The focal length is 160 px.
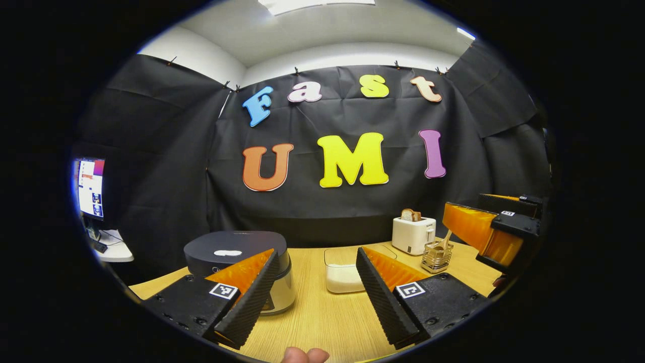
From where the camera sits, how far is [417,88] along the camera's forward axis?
65.9 cm

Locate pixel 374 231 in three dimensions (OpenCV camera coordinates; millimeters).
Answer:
(261, 268, 721)

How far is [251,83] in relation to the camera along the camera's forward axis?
995 mm

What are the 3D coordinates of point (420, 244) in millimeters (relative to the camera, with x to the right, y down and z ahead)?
(355, 250, 456)

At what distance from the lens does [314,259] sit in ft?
1.941

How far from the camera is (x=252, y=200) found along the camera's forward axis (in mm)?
800

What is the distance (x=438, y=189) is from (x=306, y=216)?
2.225ft

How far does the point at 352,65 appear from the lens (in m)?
0.793

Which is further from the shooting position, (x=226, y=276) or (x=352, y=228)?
(x=352, y=228)

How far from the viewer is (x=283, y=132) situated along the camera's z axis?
85.0 centimetres

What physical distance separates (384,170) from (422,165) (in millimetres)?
199

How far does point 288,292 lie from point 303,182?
605 mm

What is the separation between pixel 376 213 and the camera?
70.4 centimetres

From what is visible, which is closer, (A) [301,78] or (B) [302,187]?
(B) [302,187]

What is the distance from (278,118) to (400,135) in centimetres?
69.5

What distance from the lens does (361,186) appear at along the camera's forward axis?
0.725 meters

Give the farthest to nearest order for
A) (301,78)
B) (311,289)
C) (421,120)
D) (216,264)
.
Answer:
(301,78) > (421,120) > (311,289) > (216,264)

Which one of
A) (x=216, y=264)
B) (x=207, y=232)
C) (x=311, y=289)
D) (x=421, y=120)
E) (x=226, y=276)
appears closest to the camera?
(x=226, y=276)

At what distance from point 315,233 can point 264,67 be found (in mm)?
1778

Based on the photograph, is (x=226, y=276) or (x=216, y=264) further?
(x=216, y=264)

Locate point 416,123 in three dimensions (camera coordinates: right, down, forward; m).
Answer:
(0.493, -0.352, 0.668)

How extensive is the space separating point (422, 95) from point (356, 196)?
2.567 feet

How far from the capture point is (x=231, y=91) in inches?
37.76
